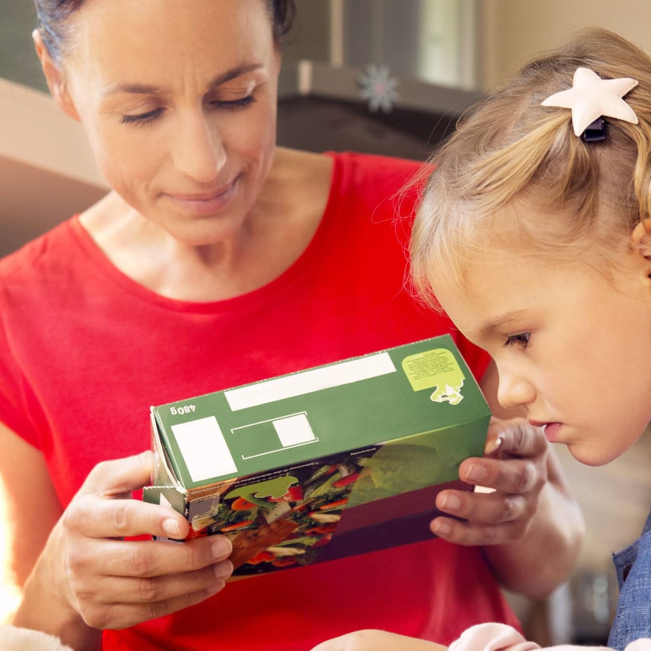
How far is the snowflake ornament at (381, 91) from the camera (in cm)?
169.4
